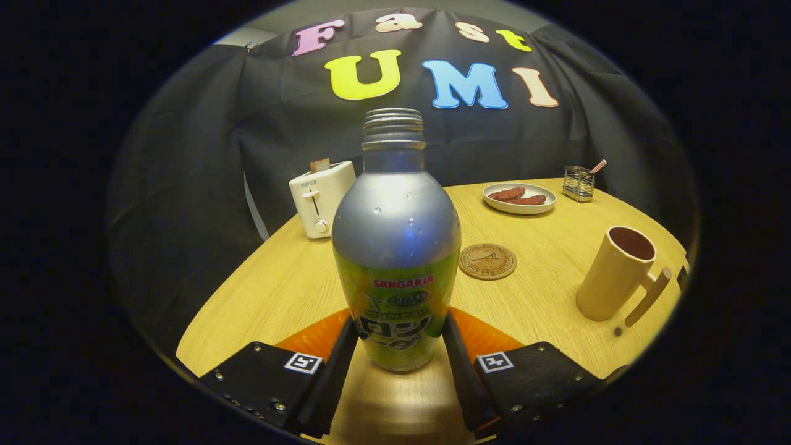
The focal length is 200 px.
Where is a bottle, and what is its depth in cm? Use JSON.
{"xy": [395, 247], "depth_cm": 7.7}
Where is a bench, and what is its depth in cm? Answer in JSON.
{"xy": [544, 309], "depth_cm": 17.9}
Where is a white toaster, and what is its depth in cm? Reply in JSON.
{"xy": [322, 198], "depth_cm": 39.5}
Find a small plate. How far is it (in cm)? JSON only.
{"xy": [519, 209], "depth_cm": 39.5}
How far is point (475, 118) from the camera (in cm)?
66.8
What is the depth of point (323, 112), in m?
0.610
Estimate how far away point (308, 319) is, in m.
0.226
